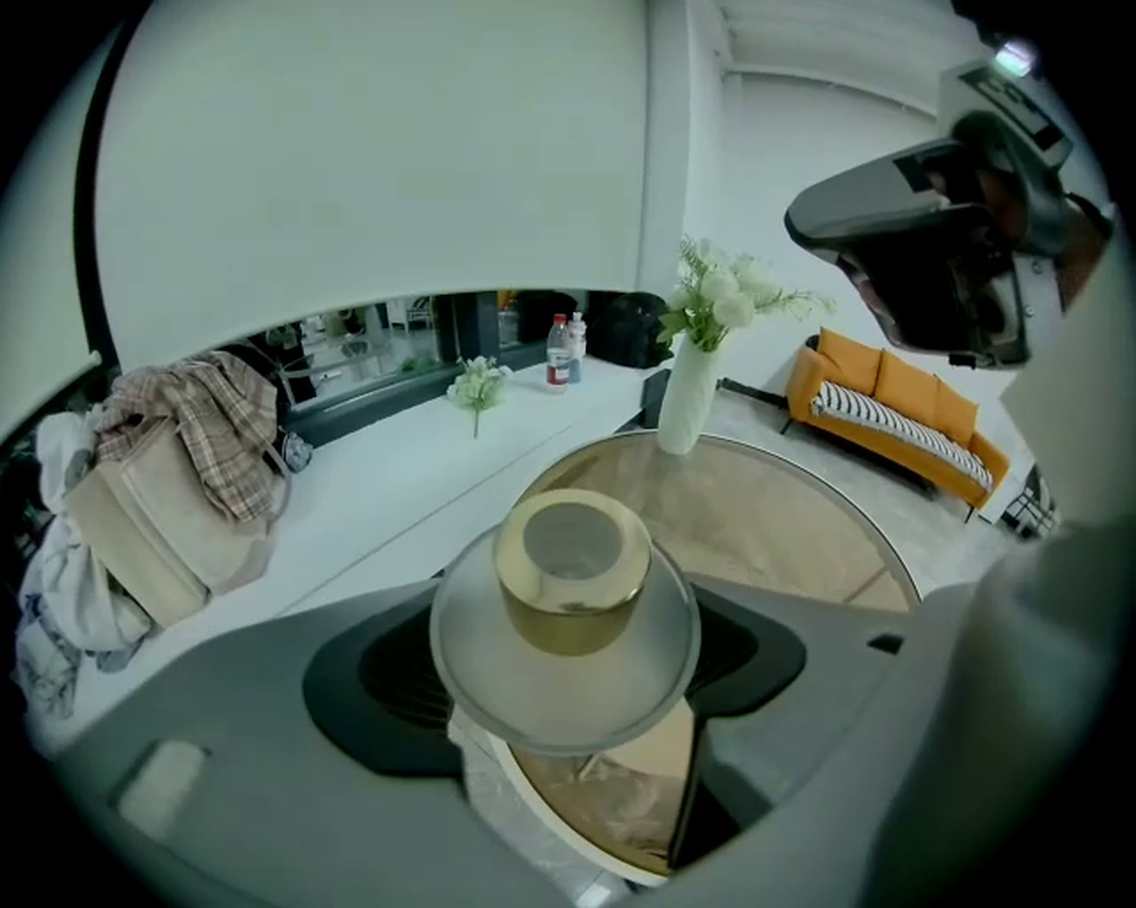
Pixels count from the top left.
- the white vase width (cm): 7
